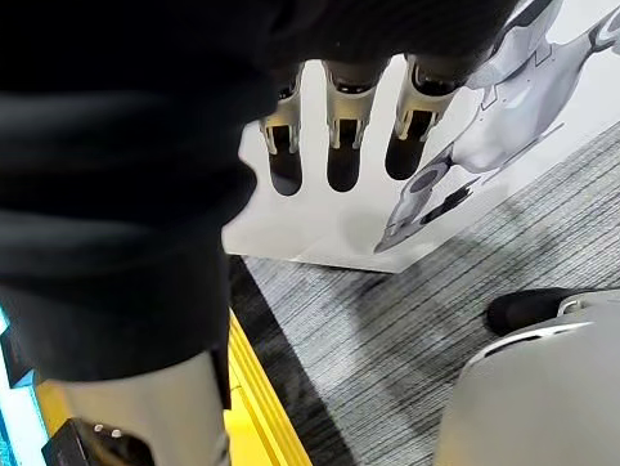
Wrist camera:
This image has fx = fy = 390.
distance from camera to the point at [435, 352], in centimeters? 56.9 cm
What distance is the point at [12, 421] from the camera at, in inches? 32.1 in
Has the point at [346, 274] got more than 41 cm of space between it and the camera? yes
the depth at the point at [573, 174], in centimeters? 50.7 cm
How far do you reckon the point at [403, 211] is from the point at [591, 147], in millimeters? 309 mm
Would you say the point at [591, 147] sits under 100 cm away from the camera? yes
